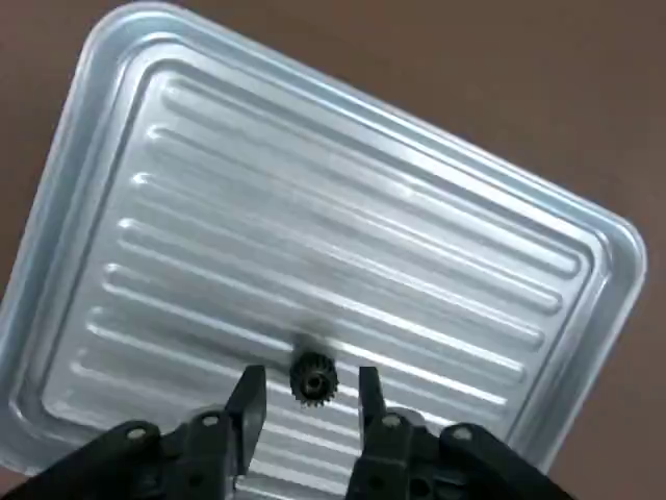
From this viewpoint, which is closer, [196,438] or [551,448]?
[196,438]

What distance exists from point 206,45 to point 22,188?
9.4cm

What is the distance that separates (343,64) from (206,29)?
0.055 metres

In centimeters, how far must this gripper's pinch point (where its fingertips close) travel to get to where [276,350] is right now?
3.4

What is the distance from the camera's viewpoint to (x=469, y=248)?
0.610ft

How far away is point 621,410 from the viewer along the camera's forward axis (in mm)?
214

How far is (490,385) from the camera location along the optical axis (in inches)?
7.90

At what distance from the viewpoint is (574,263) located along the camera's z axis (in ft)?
0.636

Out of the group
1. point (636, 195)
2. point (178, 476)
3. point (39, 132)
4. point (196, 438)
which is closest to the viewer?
point (178, 476)

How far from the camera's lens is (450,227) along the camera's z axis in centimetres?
18.3

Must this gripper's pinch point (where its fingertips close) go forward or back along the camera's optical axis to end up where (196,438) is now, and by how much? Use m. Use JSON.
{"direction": "back", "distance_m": 0.056}

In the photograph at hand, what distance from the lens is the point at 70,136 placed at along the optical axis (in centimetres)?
14.7

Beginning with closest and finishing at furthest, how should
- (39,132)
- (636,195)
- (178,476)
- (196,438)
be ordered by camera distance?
1. (178,476)
2. (196,438)
3. (39,132)
4. (636,195)

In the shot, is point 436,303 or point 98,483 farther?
point 436,303

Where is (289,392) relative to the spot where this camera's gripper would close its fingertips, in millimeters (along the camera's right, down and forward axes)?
(-13, 13, 32)

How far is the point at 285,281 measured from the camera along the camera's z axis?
178 mm

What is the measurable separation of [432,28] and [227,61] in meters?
0.086

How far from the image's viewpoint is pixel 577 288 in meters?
0.197

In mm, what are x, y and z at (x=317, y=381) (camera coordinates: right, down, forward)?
(-7, 56, 179)

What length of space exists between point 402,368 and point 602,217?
0.378 ft

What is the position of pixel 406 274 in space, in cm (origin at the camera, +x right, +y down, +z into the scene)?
(3.3, 0.9, 18.4)

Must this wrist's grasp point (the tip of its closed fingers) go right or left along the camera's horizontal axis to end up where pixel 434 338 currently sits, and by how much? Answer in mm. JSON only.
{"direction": "right", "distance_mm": 56}

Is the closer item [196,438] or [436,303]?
[196,438]

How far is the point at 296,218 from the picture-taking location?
0.173 m

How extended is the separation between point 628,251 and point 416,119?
4.77 inches

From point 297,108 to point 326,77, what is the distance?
0.017 metres

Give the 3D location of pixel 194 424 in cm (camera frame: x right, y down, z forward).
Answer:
(-3.8, 4.5, 10.7)
